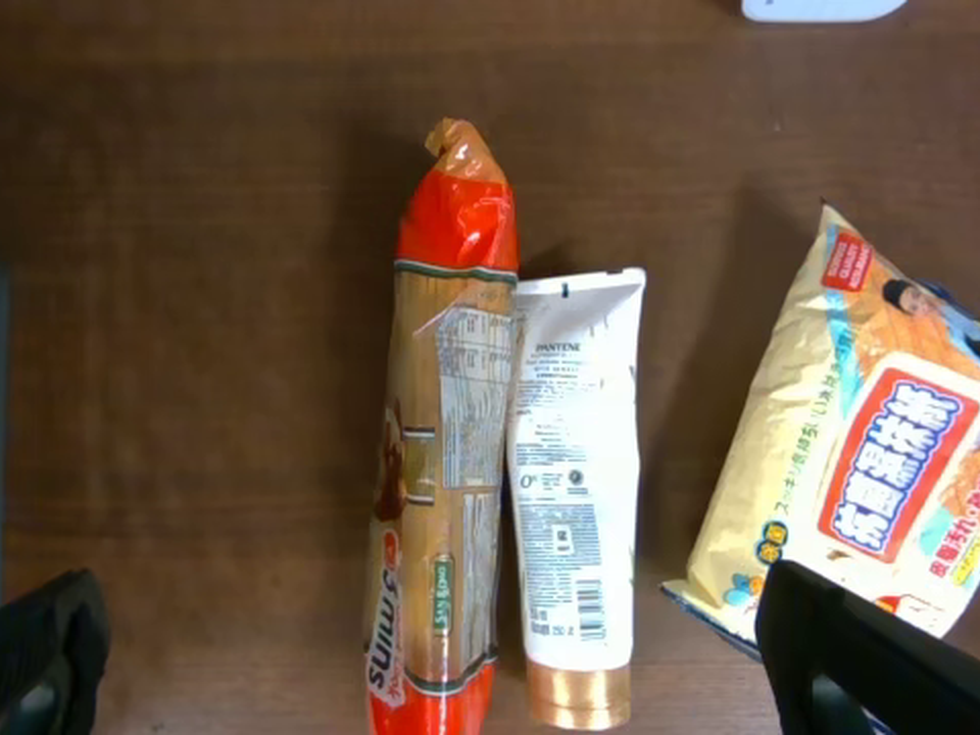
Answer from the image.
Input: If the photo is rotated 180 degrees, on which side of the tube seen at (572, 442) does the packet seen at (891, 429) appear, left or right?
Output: Left
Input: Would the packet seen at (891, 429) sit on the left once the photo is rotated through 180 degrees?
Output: Yes
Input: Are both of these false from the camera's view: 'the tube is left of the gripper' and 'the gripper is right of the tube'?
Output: Yes
